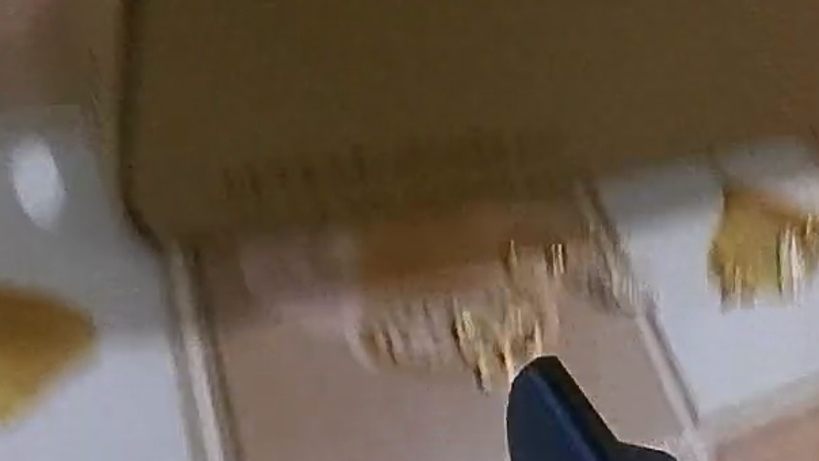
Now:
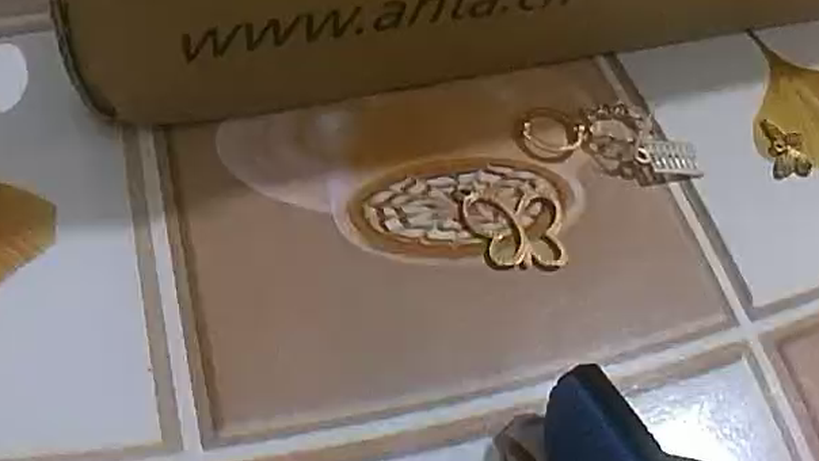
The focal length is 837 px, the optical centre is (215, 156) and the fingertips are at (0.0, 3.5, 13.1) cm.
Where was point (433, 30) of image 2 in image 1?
[441, 172]
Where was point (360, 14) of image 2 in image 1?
[381, 159]
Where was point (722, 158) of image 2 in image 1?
[678, 284]
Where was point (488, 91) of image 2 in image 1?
[479, 216]
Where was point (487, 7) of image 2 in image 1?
[489, 151]
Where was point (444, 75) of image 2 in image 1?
[440, 199]
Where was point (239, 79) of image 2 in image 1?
[264, 205]
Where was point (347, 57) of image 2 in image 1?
[362, 190]
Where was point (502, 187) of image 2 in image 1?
[490, 311]
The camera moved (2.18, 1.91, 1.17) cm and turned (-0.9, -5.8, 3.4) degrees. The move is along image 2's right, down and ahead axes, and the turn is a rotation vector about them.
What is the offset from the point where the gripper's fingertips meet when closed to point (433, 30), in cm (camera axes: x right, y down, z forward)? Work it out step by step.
Match in image 1: (441, 172)
Lens distortion: small
Corrected for the turn = (441, 172) rotated by (0.9, 5.8, -3.4) degrees = (535, 143)
Disparity in y = 143 − 30 = 113 px
Pixels from centre = 143 − 156 = -13 px
Depth = (focal length × move down − pixels from centre × move ahead) ÷ disparity = (837 × 1.91 − (-13) × 1.17) ÷ 113 = (1598.67 − (-15.21)) ÷ 113 = 1613.88 ÷ 113 = 14.3 cm
Right of the camera = (x − centre x) × depth ÷ focal length = (433 − 215) × 14.3 ÷ 837 = 3.7 cm
Down from the camera = (y − centre y) × depth ÷ focal length = (30 − 156) × 14.3 ÷ 837 = -2.2 cm
Offset = (right, down, depth) − fingertips = (3.7, -2.2, 14.3) − (0.0, 3.5, 13.1) = (3.7, -5.7, 1.2) cm
If I closed now, would that point be between the fingertips? no
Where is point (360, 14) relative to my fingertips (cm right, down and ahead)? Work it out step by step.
Match in image 1: (381, 159)
Lens distortion: small
Corrected for the turn = (381, 159) rotated by (0.9, 5.8, -3.4) degrees = (471, 133)
Disparity in y = 133 − 14 = 119 px
Pixels from centre = 133 − 156 = -23 px
Depth = (focal length × move down − pixels from centre × move ahead) ÷ disparity = (837 × 1.91 − (-23) × 1.17) ÷ 119 = (1598.67 − (-26.91)) ÷ 119 = 1625.58 ÷ 119 = 13.7 cm
Right of the camera = (x − centre x) × depth ÷ focal length = (360 − 215) × 13.7 ÷ 837 = 2.4 cm
Down from the camera = (y − centre y) × depth ÷ focal length = (14 − 156) × 13.7 ÷ 837 = -2.3 cm
Offset = (right, down, depth) − fingertips = (2.4, -2.3, 13.7) − (0.0, 3.5, 13.1) = (2.4, -5.8, 0.6) cm
If I closed now, would that point be between the fingertips? no
